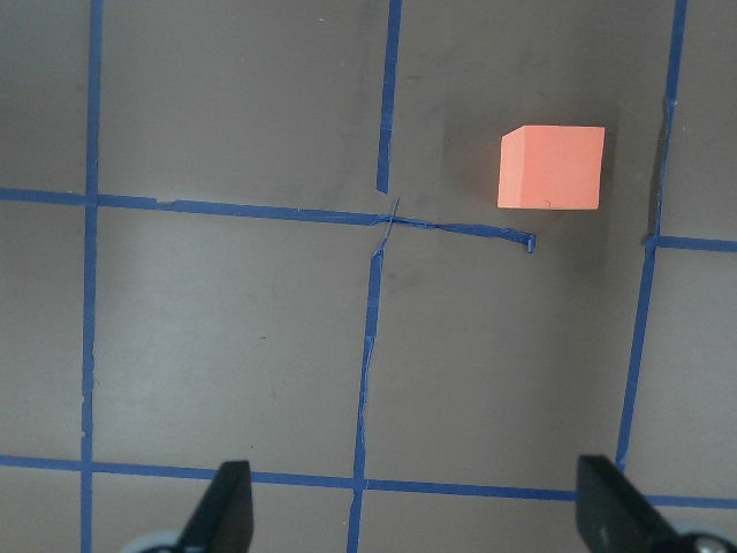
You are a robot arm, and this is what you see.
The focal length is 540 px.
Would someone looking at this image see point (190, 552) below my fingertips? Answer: Yes
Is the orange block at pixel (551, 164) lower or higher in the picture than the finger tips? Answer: Higher
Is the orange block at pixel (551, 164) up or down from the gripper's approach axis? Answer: Up
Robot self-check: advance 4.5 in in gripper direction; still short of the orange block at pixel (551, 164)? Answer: Yes
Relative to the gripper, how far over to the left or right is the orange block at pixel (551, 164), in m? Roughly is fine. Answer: 0.12 m right
